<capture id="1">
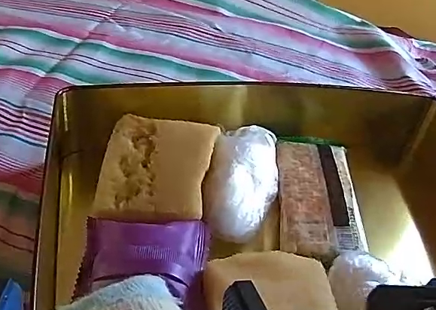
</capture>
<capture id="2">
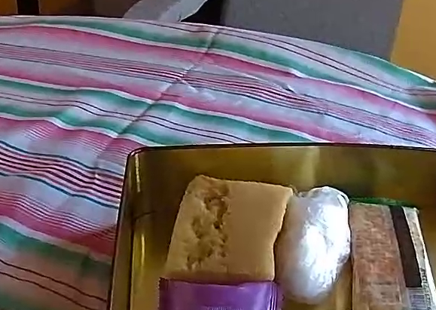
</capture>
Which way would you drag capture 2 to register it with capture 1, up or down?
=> up
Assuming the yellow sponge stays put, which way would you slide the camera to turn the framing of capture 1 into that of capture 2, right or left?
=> left
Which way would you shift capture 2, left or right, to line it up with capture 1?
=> left
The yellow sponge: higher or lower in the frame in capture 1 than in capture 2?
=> higher
